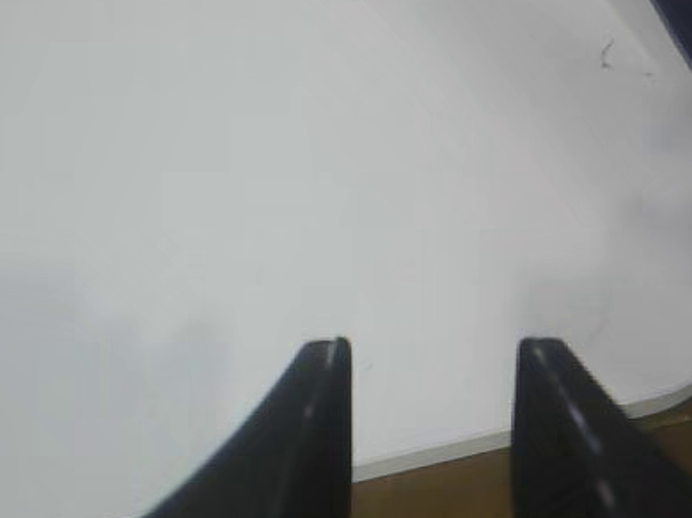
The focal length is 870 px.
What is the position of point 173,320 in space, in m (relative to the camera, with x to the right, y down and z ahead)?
(-0.073, 0.025, 0.383)

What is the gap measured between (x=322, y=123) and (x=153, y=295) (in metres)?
0.12

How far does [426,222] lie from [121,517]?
16.8 cm

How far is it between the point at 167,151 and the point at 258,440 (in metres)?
0.36

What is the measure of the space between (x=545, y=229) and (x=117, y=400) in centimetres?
19.1

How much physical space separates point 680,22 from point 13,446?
0.35 m

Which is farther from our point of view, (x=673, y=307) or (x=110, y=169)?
(x=110, y=169)

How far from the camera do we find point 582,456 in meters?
0.09

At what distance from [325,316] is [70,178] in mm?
152

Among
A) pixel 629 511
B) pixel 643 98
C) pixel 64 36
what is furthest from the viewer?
pixel 64 36

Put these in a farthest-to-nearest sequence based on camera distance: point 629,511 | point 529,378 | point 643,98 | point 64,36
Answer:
point 64,36
point 643,98
point 529,378
point 629,511

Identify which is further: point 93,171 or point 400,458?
point 93,171

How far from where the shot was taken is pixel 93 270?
403 mm

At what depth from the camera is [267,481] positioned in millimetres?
85

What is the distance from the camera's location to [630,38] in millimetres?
429

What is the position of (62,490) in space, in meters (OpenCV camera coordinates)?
(-0.106, 0.086, 0.352)

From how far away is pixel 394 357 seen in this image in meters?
0.36

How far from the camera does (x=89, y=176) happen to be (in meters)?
0.43

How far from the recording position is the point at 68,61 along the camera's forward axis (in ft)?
1.57

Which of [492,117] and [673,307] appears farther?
[492,117]

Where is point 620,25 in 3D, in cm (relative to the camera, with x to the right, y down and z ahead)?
(14.2, -12.0, 43.4)

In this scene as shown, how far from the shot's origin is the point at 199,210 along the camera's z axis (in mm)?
412

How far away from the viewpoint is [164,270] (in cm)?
39.7
